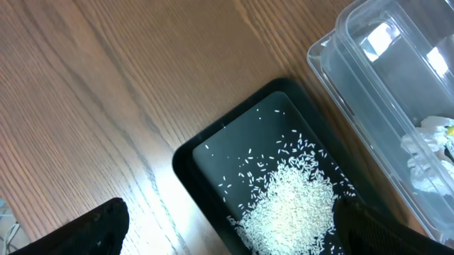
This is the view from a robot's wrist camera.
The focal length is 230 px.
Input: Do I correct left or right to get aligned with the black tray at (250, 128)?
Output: Easy: right.
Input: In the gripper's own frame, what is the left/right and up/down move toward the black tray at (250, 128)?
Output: Move the gripper 3.0 cm to the right and 7.0 cm down.
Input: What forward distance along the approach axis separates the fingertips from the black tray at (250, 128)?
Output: Roughly 21.8 cm.
